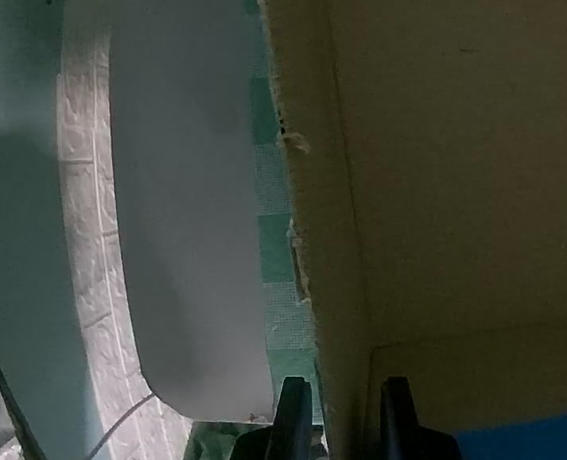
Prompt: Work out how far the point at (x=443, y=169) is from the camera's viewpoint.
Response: It's 7.3 inches away.

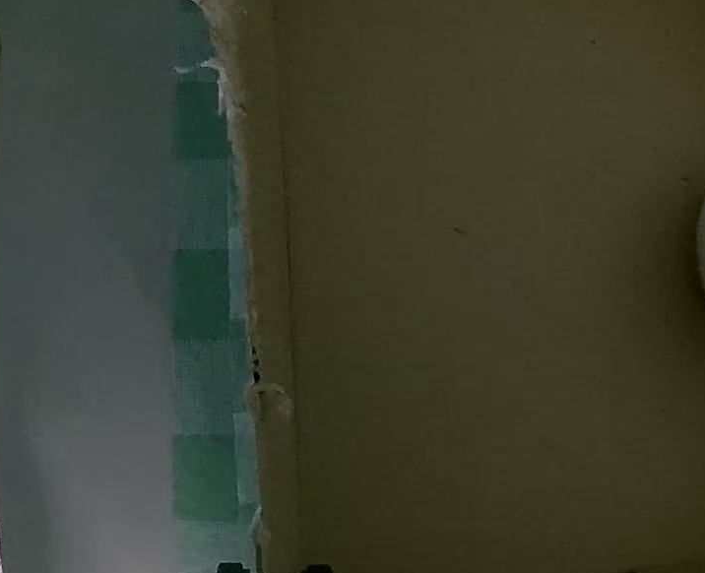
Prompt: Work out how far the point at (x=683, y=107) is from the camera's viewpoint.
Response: It's 8.3 inches away.

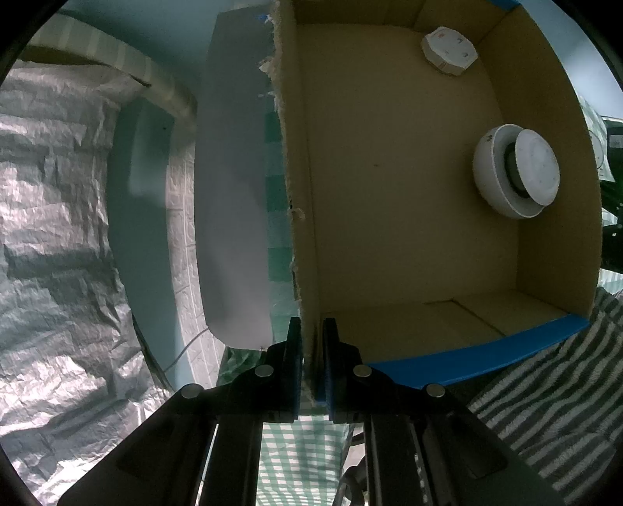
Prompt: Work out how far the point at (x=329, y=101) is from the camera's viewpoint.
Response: It's 6.7 inches away.

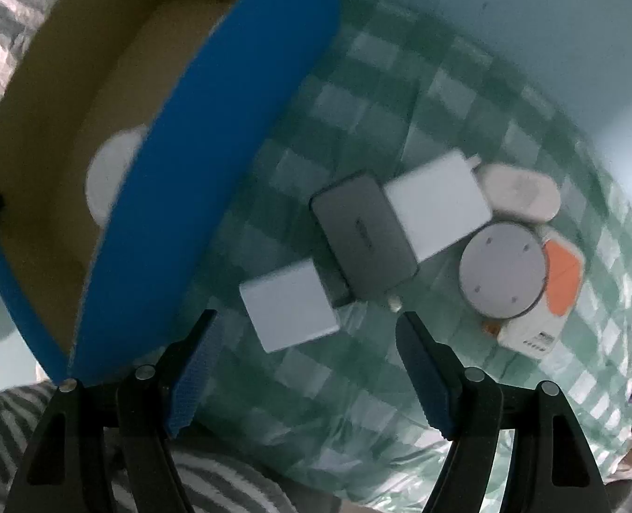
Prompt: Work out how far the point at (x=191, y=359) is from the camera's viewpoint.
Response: It's 3.1 inches away.

